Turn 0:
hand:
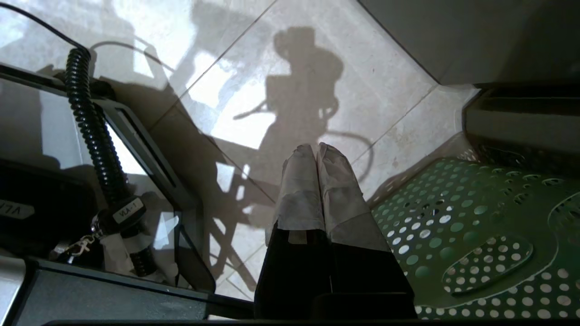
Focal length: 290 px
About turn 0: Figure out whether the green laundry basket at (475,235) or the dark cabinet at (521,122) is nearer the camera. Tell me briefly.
Going with the green laundry basket.
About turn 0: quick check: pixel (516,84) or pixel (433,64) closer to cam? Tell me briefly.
I'd say pixel (516,84).
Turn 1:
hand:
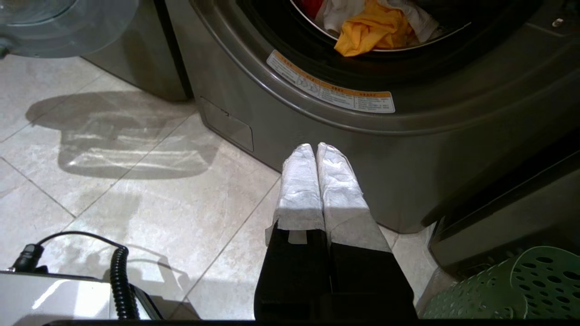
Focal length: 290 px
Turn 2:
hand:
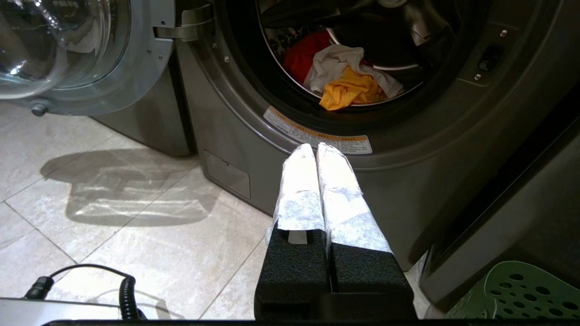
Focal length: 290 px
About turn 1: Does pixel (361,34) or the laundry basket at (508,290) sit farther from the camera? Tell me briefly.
Pixel (361,34) is further.
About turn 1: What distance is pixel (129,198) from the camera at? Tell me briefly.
Pixel (129,198) sits about 72.0 centimeters away.
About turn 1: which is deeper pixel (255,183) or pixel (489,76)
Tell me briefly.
It would be pixel (255,183).
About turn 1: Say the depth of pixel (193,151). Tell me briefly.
The depth is 79.7 centimeters.
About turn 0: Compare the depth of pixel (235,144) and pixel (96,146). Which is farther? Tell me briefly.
Pixel (235,144) is further.
